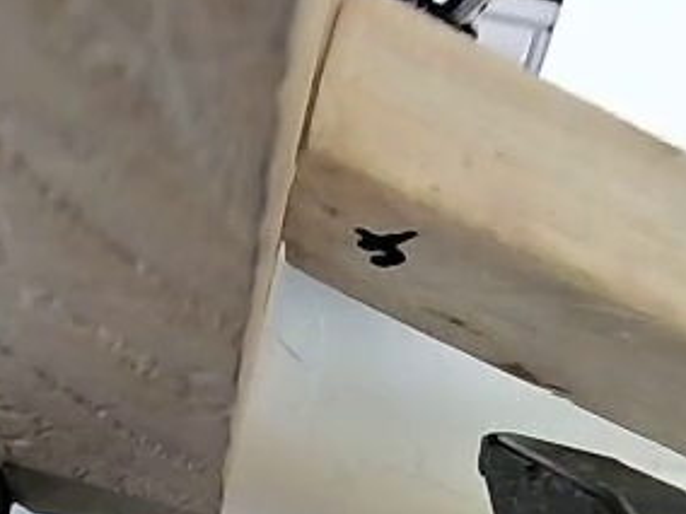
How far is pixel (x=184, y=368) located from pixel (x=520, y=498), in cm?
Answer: Approximately 4.4 cm.
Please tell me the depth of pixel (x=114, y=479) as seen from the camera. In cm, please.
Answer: It's about 7.9 cm away.
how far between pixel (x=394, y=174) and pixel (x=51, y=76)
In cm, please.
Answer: I get 4.3 cm.
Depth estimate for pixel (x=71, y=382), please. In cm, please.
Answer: Approximately 6.8 cm.
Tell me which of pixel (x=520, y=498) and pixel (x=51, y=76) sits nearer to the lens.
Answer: Pixel (x=51, y=76) is closer.
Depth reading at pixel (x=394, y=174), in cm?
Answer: It's roughly 8.5 cm from the lens.
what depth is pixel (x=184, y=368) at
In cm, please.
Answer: It's about 6.6 cm away.
